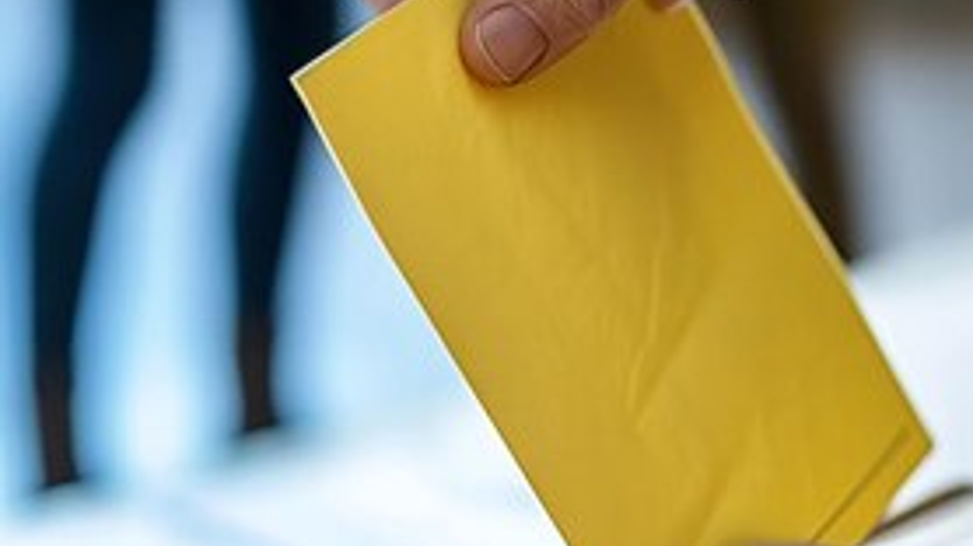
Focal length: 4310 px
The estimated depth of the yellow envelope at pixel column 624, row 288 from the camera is 99 cm.
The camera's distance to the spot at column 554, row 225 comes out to 98 cm.
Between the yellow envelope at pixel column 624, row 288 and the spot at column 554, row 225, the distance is 2 cm.
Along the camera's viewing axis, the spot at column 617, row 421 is 98 cm out.
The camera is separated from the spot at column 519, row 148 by 98 cm.
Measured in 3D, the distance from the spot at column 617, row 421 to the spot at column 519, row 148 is 7 cm.
